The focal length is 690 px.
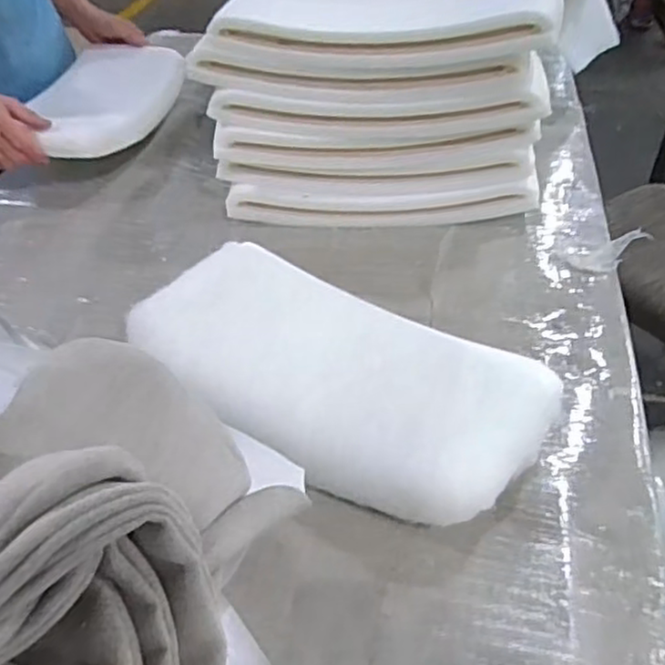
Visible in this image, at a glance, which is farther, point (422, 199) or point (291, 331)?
point (422, 199)

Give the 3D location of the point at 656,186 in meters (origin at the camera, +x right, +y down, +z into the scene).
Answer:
(0.764, -0.345, 1.629)

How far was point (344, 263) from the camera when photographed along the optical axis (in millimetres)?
931

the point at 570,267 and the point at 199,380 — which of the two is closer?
the point at 199,380

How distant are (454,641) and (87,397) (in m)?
0.36

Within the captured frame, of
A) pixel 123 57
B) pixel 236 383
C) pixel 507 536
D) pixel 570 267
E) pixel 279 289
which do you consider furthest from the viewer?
pixel 123 57

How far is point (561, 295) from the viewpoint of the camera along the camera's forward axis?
0.89 metres

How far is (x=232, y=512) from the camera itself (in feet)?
1.47

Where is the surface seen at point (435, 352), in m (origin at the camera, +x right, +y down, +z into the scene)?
(0.105, 0.021, 0.705)

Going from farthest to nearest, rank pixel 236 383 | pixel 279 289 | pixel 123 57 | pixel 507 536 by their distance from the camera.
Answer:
pixel 123 57, pixel 279 289, pixel 236 383, pixel 507 536

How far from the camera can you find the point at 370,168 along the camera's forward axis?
0.98m

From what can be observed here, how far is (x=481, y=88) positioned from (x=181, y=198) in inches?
19.25

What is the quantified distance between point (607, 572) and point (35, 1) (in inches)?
49.84

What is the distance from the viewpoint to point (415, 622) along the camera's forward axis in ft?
1.92

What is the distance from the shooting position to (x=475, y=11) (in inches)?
32.56

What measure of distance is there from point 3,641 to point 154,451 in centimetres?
15.2

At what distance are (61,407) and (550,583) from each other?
0.45 metres

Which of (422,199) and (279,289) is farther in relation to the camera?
(422,199)

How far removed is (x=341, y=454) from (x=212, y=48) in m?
0.59

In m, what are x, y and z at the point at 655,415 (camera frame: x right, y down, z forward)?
(0.649, 0.167, 1.388)

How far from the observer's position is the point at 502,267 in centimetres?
93.2

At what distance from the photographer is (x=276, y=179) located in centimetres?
100.8

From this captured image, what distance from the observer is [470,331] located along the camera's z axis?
2.782 feet
